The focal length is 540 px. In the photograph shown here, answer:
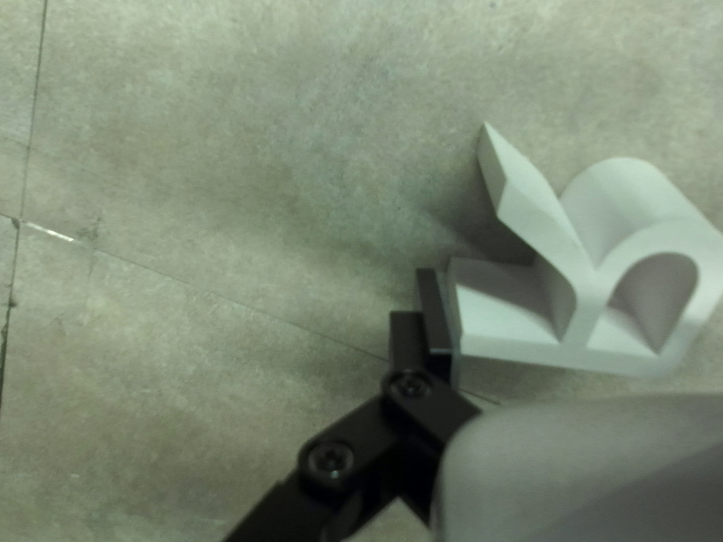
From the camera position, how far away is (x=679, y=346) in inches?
5.92

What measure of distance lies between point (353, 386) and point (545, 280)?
0.095m

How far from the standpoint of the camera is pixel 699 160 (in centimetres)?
16.2

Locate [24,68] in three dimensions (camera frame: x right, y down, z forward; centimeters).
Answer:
(-9.9, -6.0, 15.8)

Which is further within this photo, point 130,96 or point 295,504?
point 130,96

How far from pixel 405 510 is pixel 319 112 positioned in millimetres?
208

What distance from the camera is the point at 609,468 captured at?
7.1cm

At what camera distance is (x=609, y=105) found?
0.154 meters

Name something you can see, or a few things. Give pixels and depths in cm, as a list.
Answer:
- white block (585, 260): 13.7 cm

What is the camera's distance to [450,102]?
0.157 meters

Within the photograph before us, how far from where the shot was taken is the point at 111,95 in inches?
6.35

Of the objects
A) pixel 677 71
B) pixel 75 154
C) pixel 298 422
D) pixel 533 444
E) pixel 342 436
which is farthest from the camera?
pixel 298 422

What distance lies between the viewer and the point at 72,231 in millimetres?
189

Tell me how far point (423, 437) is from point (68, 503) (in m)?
0.269

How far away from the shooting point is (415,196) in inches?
6.88

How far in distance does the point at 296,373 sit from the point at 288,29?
133 millimetres

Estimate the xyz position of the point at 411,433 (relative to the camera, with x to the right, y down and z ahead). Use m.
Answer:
(0.009, 0.030, 0.101)

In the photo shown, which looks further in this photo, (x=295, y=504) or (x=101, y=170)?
(x=101, y=170)
